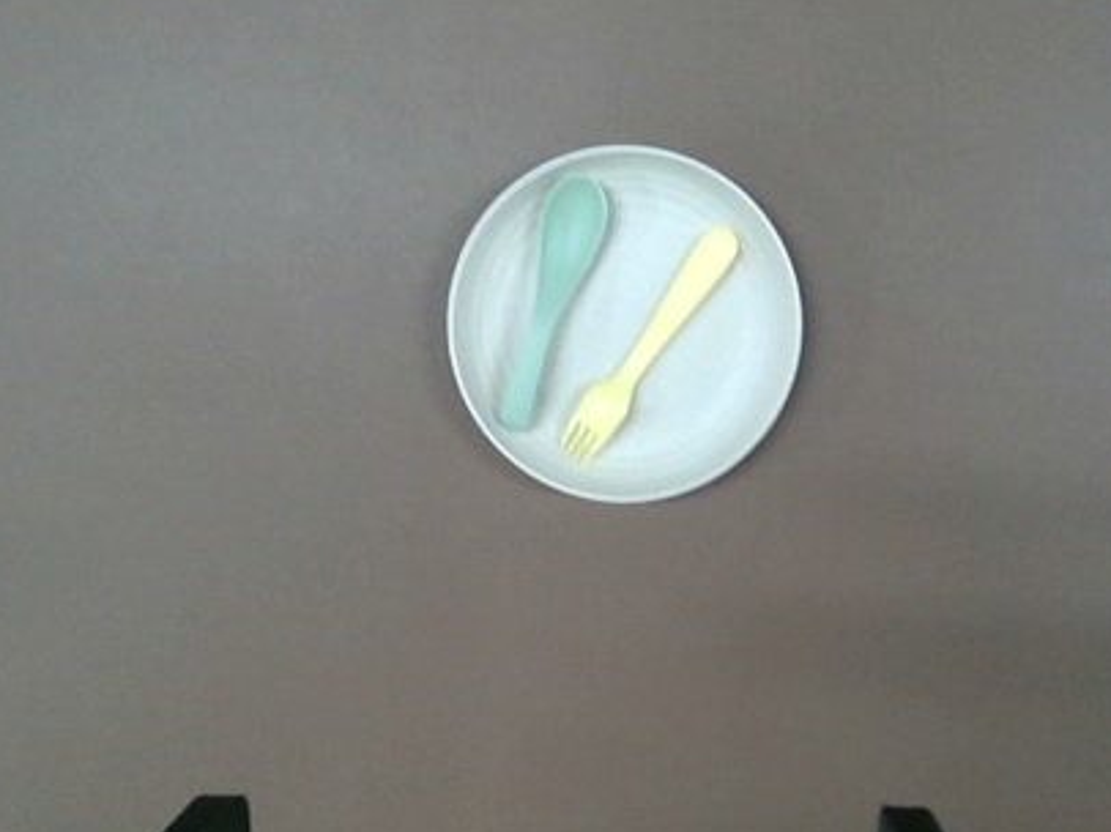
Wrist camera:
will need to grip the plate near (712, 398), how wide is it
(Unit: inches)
8.0 inches.
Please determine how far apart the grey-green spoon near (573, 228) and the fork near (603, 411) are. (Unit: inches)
4.2 inches.
